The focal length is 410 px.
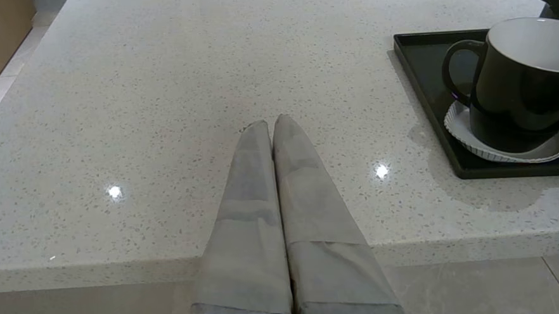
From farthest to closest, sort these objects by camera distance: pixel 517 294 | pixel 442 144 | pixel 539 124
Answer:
pixel 517 294 > pixel 442 144 > pixel 539 124

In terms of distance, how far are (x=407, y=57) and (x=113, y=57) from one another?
0.407 m

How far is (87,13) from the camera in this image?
695 mm

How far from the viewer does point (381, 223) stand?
1.221ft

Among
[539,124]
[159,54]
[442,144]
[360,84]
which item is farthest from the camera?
[159,54]

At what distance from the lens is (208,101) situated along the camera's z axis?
50.7cm

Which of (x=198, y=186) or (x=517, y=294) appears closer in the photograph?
(x=198, y=186)

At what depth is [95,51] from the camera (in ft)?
1.977

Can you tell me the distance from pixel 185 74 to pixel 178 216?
0.241m

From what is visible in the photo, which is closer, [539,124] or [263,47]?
[539,124]

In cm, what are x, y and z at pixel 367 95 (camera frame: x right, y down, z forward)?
(10.2, -7.3, 50.4)

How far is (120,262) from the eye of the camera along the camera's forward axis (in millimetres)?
346

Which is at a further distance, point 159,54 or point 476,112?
point 159,54

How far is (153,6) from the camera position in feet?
2.304

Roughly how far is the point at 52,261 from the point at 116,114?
208 millimetres

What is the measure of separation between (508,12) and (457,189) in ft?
1.225

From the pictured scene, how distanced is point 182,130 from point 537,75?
13.36 inches

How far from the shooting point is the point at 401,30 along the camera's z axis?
605 millimetres

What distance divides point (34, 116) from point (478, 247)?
0.517 meters

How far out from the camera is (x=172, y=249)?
0.354 metres

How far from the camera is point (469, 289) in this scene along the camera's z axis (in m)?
1.152

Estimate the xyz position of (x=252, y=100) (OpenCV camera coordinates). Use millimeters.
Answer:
(-35, -69, 505)

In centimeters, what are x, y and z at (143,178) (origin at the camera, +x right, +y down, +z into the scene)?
(-14.4, 2.3, 42.1)
